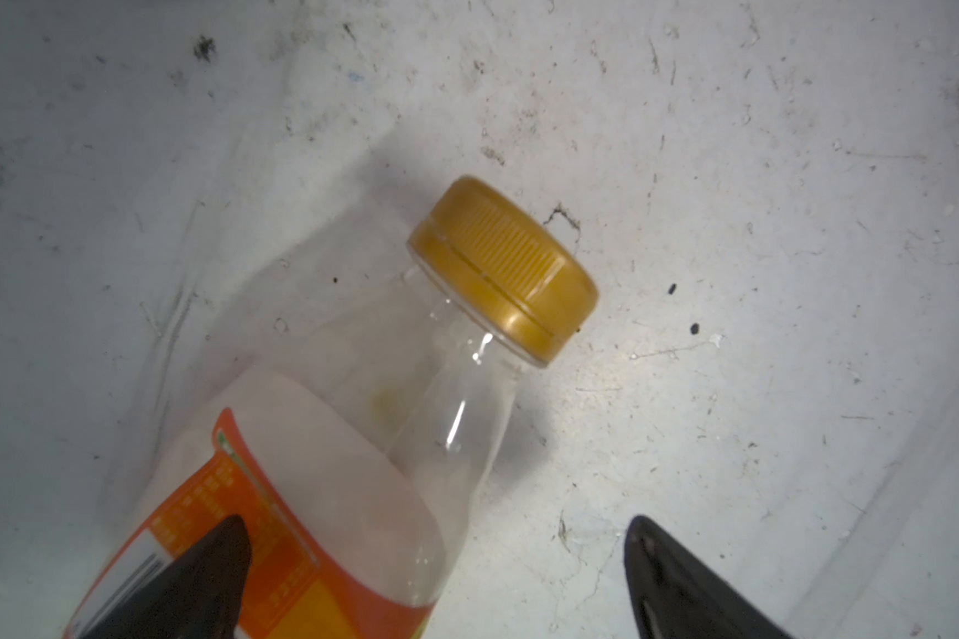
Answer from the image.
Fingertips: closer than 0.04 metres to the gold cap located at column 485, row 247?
No.
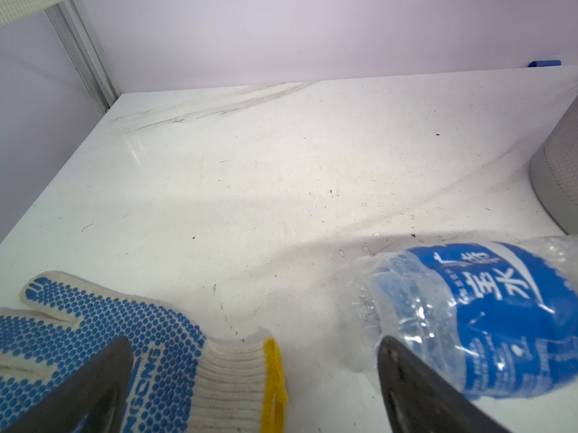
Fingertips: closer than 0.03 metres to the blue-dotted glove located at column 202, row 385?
No.
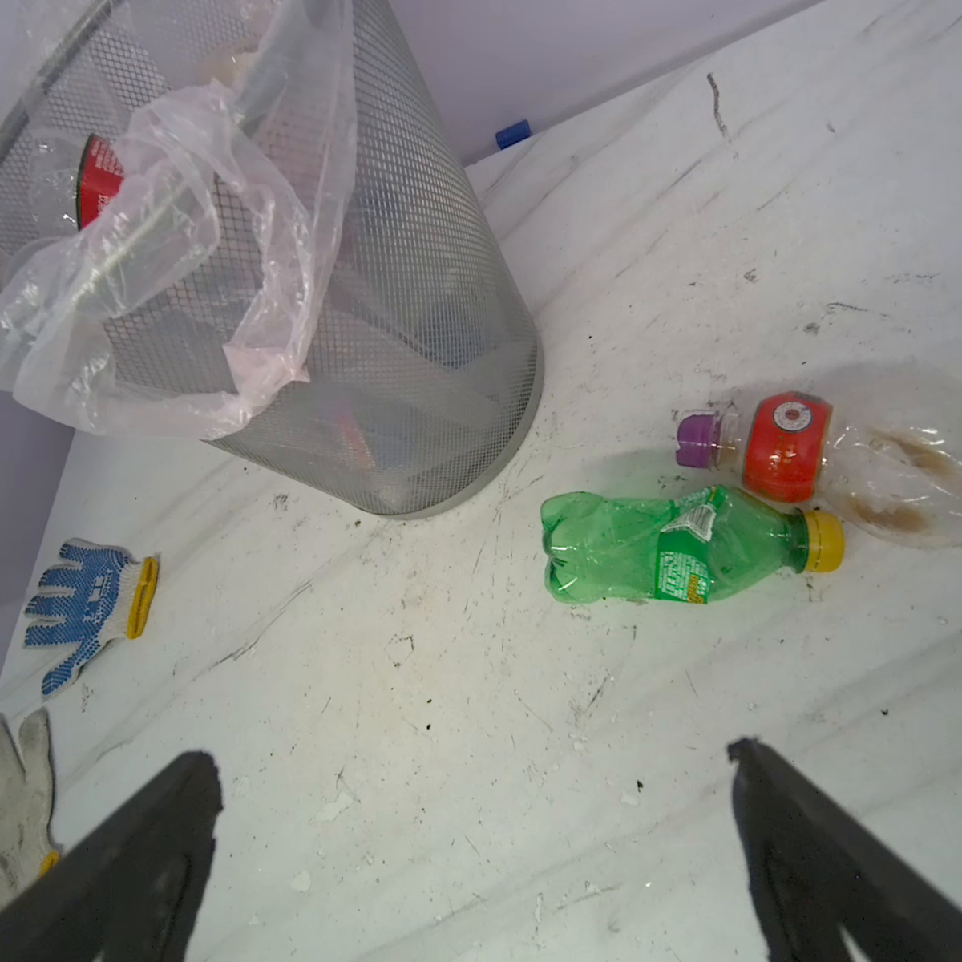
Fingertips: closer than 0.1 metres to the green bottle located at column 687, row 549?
No.
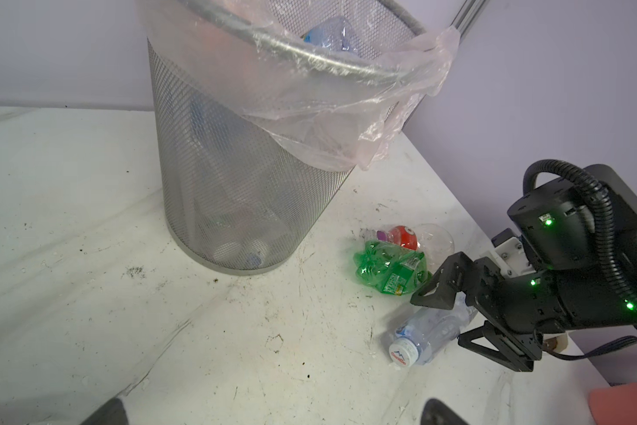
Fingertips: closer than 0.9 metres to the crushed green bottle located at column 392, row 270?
Yes.
